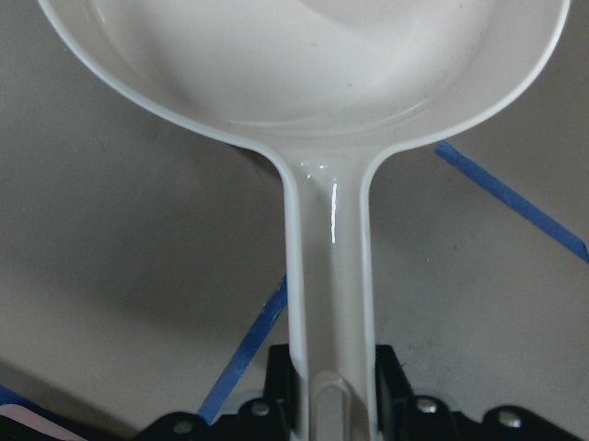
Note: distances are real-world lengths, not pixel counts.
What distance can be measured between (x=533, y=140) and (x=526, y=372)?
14.2 centimetres

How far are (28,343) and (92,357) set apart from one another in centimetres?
3.2

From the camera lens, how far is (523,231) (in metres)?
0.26

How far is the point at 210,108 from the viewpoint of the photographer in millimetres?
194

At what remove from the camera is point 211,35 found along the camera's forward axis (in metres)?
0.19

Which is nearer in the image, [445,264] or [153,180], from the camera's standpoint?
[153,180]

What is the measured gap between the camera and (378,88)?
7.98 inches

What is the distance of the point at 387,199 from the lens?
0.25m

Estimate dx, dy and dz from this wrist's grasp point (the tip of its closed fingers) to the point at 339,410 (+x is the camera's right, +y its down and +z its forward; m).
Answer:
(0.001, 0.004, -0.020)

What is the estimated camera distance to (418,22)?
7.94 inches

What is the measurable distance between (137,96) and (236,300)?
125mm

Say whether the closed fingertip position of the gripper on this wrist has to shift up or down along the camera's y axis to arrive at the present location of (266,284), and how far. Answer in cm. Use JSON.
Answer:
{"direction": "up", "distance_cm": 2.3}

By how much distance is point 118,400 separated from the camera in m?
0.22

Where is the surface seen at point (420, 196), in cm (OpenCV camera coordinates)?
(7.2, -1.5, 24.9)

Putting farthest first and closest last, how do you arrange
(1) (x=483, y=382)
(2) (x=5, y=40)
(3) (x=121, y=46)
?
(1) (x=483, y=382) → (2) (x=5, y=40) → (3) (x=121, y=46)

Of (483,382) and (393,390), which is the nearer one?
(393,390)

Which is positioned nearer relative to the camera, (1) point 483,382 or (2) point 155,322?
(2) point 155,322

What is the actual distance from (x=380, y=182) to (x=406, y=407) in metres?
0.15

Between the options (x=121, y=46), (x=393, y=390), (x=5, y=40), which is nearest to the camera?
(x=393, y=390)

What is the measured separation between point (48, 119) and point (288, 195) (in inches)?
6.00

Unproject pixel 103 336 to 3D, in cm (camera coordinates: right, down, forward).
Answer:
(-10.1, 6.0, 22.3)

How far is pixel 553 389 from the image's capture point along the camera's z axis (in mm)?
262

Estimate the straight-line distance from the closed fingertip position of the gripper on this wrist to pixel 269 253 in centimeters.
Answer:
9.0

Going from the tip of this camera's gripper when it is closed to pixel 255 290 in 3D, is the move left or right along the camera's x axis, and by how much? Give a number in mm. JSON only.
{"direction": "left", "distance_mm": 35}

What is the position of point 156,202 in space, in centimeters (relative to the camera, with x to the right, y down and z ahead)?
(-7.4, -1.0, 22.7)

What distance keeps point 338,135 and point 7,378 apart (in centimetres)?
20.5

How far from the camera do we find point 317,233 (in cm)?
14.5
